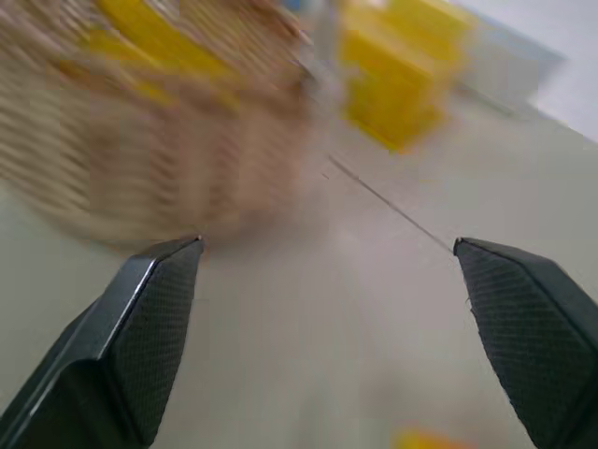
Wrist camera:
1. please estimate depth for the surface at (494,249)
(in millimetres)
84 mm or so.
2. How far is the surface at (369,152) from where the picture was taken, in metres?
I'd estimate 0.338 m.
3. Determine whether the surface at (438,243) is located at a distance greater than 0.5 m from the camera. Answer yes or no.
no
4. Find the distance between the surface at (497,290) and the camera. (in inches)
About 3.2 in from the camera.
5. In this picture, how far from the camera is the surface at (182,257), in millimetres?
I'd estimate 85 mm.
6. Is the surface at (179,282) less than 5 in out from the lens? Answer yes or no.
yes
